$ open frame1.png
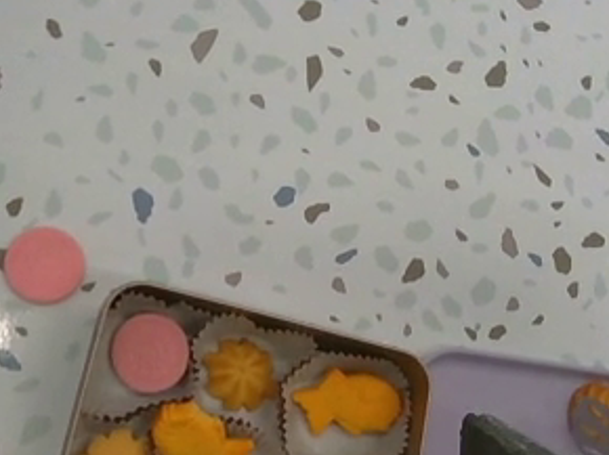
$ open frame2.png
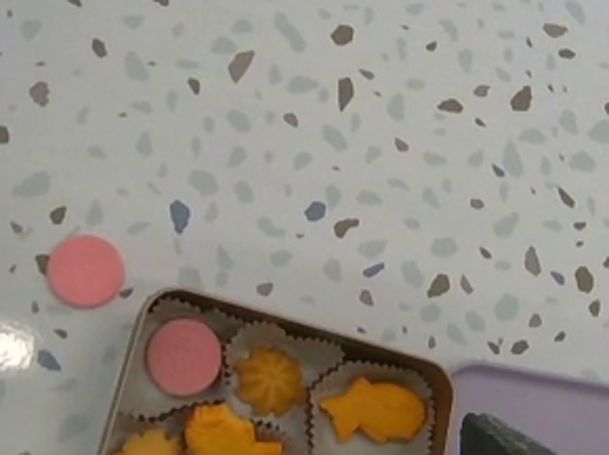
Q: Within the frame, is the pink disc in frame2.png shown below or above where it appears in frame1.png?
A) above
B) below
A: A
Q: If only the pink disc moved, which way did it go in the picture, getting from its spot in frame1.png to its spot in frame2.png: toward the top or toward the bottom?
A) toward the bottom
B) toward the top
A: B
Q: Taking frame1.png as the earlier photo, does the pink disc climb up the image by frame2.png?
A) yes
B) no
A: A
